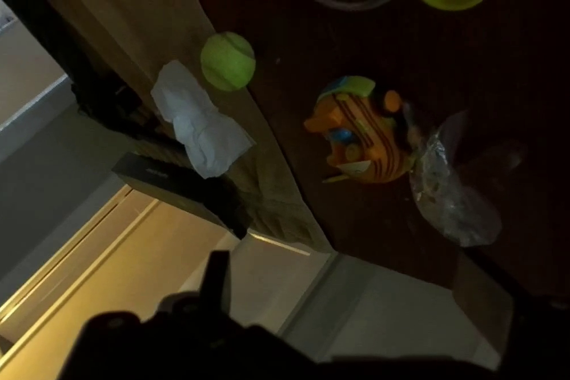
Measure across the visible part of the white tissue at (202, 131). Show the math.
Actual size ≈ 15.9 cm
Edges: (156, 82), (232, 163)
Size in pixels = √((232 - 156)² + (163 - 82)²) = 111 px
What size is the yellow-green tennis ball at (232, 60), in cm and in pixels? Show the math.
Actual size ≈ 5.9 cm
Edges: (202, 66), (254, 56)
Size in pixels = √((254 - 202)² + (66 - 56)²) = 53 px
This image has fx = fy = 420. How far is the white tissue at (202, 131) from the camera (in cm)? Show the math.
Distance = focal length · actual size / size in pixels = 420 · 15.9 / 111 = 60.2 cm
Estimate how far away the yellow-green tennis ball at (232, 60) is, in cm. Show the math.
Distance = focal length · actual size / size in pixels = 420 · 5.9 / 53 = 46.8 cm
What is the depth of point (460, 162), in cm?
39.8
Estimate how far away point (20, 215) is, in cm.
185.4
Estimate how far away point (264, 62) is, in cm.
49.9
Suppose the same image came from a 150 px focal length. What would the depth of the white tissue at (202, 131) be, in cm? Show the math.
Distance = focal length · actual size / size in pixels = 150 · 15.9 / 111 = 21.5 cm
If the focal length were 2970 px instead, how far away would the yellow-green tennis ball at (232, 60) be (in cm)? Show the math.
Distance = focal length · actual size / size in pixels = 2970 · 5.9 / 53 = 330.6 cm
